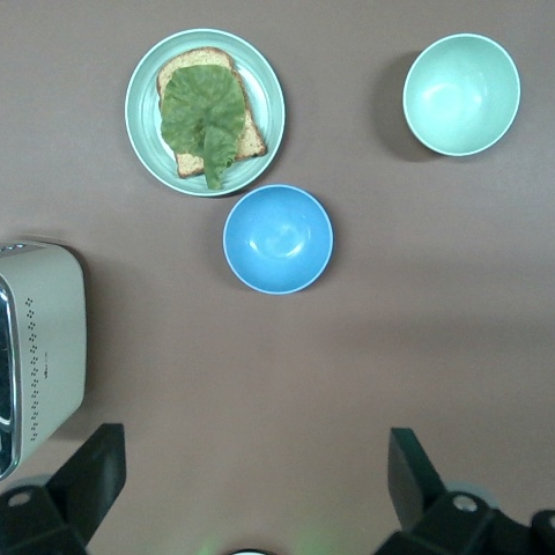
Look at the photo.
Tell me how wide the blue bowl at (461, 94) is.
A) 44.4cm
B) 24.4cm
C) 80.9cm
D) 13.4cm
D)
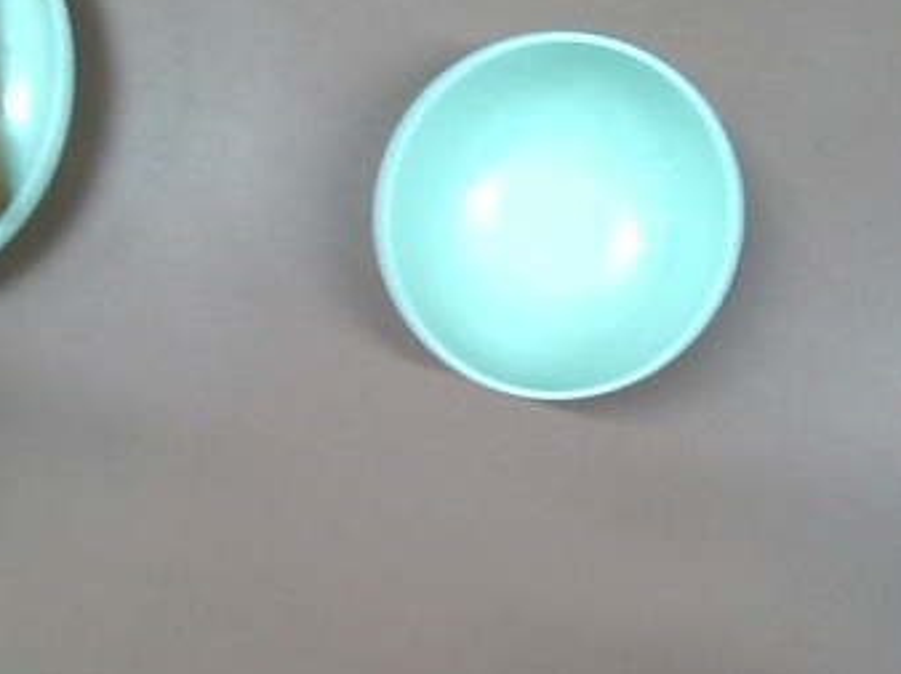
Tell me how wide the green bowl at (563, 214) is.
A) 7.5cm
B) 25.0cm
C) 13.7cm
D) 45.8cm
C)
